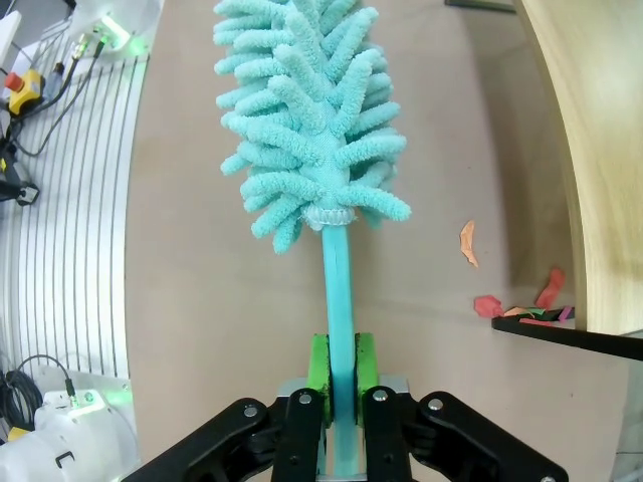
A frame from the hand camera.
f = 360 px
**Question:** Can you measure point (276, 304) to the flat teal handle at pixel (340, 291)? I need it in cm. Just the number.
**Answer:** 23.9

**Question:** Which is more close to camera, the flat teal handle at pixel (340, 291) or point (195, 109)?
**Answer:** flat teal handle at pixel (340, 291)

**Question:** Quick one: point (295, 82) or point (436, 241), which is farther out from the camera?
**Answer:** point (436, 241)

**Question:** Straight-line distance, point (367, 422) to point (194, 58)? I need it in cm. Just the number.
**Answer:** 45.5

